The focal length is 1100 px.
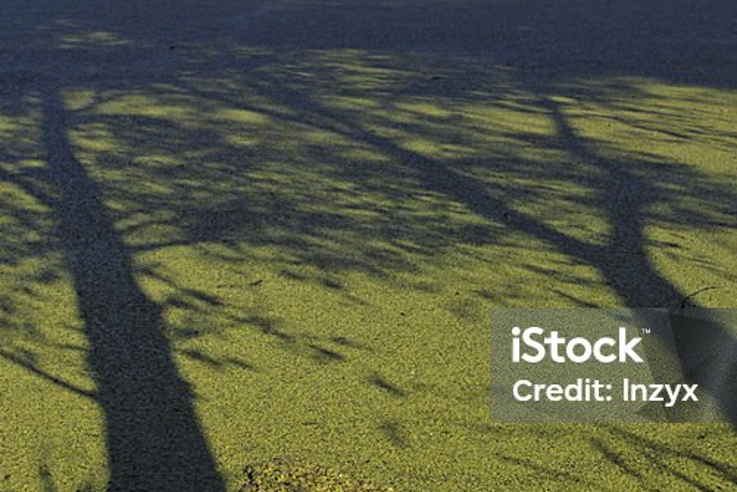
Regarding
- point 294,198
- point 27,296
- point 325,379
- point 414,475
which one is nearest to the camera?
point 414,475

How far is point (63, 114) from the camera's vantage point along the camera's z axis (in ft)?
18.9

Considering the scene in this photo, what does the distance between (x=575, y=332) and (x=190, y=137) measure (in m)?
2.73

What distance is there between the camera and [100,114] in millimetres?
5749

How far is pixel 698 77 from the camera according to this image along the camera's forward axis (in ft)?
22.5

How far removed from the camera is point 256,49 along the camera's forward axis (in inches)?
314

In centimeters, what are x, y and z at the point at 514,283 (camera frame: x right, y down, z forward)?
(43, 11, 332)

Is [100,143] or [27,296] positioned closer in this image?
[27,296]

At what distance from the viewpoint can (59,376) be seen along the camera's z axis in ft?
8.84

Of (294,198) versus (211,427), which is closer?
(211,427)

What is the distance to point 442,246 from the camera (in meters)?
3.66

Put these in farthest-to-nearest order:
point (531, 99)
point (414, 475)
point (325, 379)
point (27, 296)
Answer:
1. point (531, 99)
2. point (27, 296)
3. point (325, 379)
4. point (414, 475)

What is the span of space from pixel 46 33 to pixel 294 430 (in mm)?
7198

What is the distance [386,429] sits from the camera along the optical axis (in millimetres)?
2465

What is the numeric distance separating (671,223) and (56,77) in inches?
170

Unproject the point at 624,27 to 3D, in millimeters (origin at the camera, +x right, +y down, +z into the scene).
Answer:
(2149, -1837, 9255)

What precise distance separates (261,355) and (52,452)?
0.65 metres

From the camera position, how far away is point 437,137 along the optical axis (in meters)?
5.21

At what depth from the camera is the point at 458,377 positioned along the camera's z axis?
2.74m

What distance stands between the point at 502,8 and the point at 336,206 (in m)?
7.11

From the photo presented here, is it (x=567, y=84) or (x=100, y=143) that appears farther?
(x=567, y=84)

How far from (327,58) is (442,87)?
4.32 ft

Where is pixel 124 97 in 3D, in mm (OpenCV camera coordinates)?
(-1382, -837, 6185)
